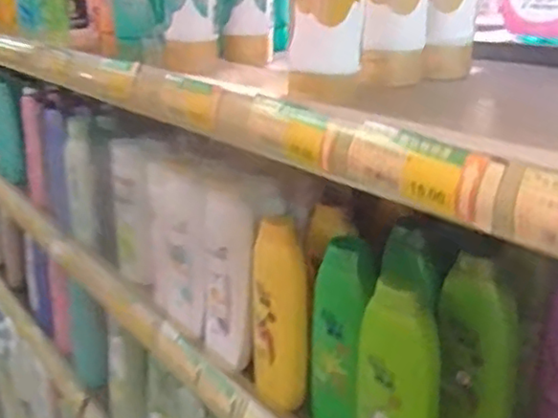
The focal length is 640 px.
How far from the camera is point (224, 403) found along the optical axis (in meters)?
0.598

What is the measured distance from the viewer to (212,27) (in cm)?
55.7

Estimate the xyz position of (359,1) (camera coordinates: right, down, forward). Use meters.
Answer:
(0.051, -0.132, 0.406)

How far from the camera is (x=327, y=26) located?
0.405 meters

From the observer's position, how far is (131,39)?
1.976 feet

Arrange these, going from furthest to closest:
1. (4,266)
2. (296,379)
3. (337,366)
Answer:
(4,266) → (296,379) → (337,366)

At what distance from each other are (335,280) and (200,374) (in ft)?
0.710

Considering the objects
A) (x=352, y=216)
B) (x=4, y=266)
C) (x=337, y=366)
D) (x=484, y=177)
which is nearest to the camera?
(x=484, y=177)

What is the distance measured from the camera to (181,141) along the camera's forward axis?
732mm

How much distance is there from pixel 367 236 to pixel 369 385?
0.200 metres

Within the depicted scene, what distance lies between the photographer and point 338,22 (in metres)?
0.406

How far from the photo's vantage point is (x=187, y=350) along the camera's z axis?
661 mm

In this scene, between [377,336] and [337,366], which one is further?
[337,366]

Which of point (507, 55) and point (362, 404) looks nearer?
point (362, 404)

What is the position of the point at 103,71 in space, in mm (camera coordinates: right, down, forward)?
(-180, -142, 641)

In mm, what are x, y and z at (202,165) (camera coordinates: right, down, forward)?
(-72, -40, 596)

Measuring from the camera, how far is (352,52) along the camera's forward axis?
422 millimetres

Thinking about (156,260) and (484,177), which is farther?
(156,260)

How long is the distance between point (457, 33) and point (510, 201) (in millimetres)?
218

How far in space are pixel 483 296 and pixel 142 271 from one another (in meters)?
0.392

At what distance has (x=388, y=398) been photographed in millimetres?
441

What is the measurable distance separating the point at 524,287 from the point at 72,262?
1.998ft

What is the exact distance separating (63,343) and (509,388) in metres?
0.838
